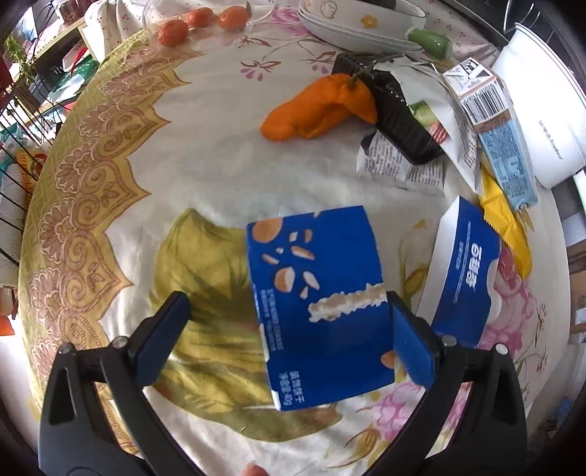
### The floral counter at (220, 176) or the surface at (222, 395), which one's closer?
the surface at (222, 395)

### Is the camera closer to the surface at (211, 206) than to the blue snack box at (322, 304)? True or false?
false

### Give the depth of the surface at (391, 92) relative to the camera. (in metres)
0.114 metres

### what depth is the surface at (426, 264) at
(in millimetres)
124 millimetres

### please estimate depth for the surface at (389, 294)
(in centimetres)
10.0 centimetres

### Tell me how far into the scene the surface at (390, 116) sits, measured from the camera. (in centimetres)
12.4 centimetres

